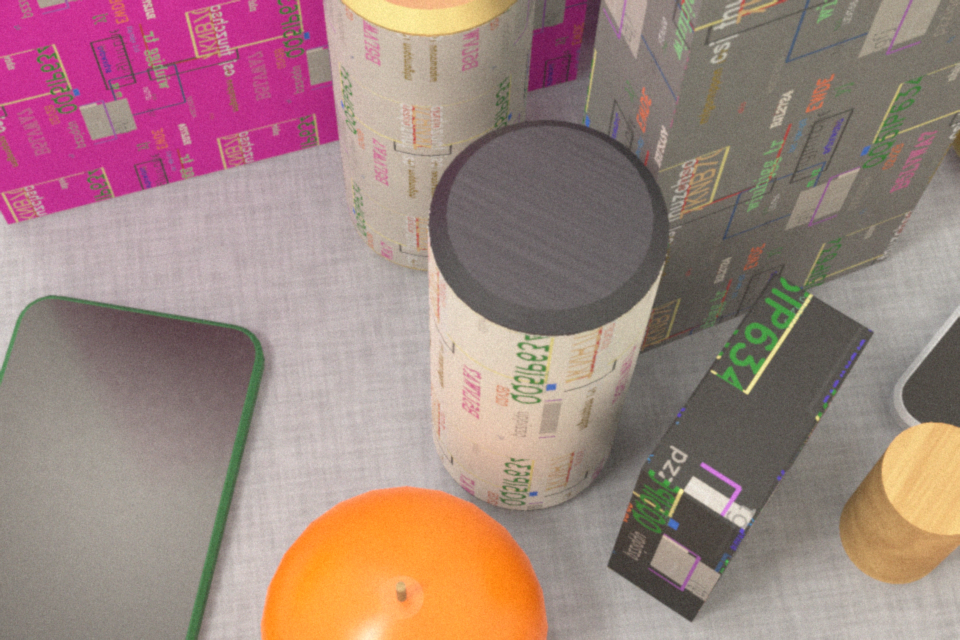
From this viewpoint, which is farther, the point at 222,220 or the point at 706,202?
the point at 222,220

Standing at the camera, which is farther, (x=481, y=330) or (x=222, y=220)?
(x=222, y=220)

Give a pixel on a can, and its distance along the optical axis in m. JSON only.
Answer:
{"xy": [538, 306], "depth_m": 0.339}

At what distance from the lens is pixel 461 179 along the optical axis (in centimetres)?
35.1

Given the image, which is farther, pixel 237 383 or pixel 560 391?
pixel 237 383

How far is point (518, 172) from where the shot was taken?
1.154 ft

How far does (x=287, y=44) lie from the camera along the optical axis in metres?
0.452

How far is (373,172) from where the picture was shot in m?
0.440

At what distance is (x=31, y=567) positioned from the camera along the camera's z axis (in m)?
0.442

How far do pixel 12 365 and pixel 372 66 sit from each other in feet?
0.503

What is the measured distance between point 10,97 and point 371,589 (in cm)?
17.0

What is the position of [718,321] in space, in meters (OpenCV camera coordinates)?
(0.072, 0.000, 0.482)

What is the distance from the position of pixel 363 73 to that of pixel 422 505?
4.26 inches

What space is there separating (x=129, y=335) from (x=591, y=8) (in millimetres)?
187

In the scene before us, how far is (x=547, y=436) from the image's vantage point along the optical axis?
1.309ft

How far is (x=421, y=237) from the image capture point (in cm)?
46.5

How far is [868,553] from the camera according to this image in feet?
1.451

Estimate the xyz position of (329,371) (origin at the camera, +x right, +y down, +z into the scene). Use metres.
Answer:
(-0.045, 0.015, 0.476)
